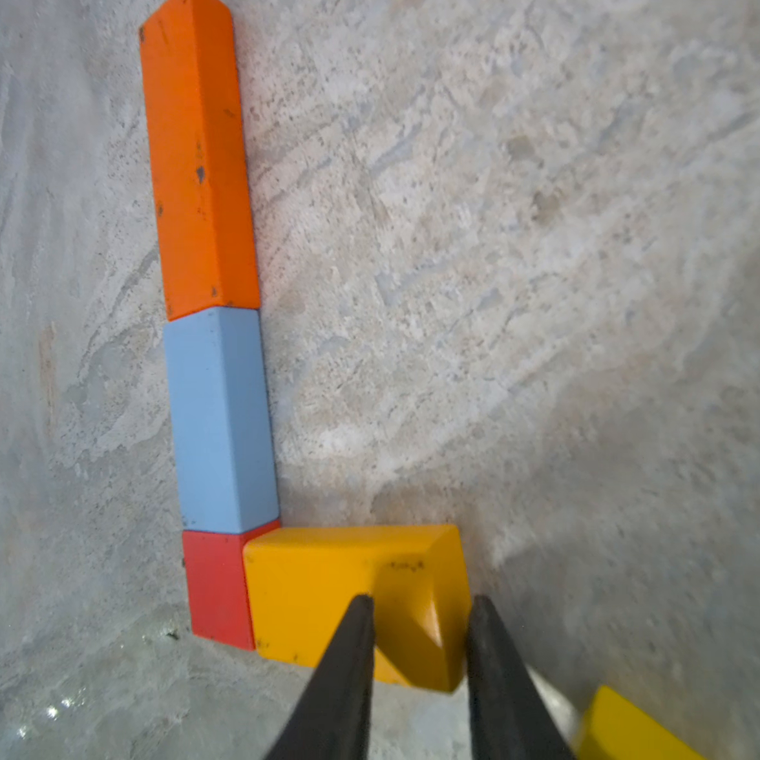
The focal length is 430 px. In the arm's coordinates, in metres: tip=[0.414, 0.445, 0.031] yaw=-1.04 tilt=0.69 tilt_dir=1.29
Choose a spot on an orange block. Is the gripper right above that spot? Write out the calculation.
Orange block: pixel (209, 268)
Spot straight below the gripper: (428, 619)
Error right in the picture ≈ -0.066 m
Error up in the picture ≈ 0.078 m
Picture right, in the arm's axes = (cos(yaw), sin(yaw)) = (cos(-1.04), sin(-1.04)) = (0.506, -0.862)
Picture up, in the arm's axes = (-sin(yaw), cos(yaw)) = (0.862, 0.506)
Move = error right × picture right + error up × picture up = -0.066 × (0.506, -0.862) + 0.078 × (0.862, 0.506) = (0.034, 0.096) m
Target = tip + move = (0.414, 0.445) + (0.034, 0.096) = (0.448, 0.541) m
Length of the move = √(0.034² + 0.096²) = 0.102 m
Lined up (within 0.02 m)? 0.102 ≥ 0.02, so no
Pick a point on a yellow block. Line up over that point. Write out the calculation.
Yellow block: pixel (308, 567)
Spot straight below the gripper: (428, 619)
Error right in the picture ≈ -0.031 m
Error up in the picture ≈ 0.005 m
Picture right, in the arm's axes = (cos(yaw), sin(yaw)) = (cos(-1.04), sin(-1.04)) = (0.506, -0.862)
Picture up, in the arm's axes = (-sin(yaw), cos(yaw)) = (0.862, 0.506)
Move = error right × picture right + error up × picture up = -0.031 × (0.506, -0.862) + 0.005 × (0.862, 0.506) = (-0.011, 0.029) m
Target = tip + move = (0.414, 0.445) + (-0.011, 0.029) = (0.403, 0.474) m
Length of the move = √((-0.011)² + 0.029²) = 0.031 m
Already lined up (within 0.02 m)? 0.031 ≥ 0.02, so no
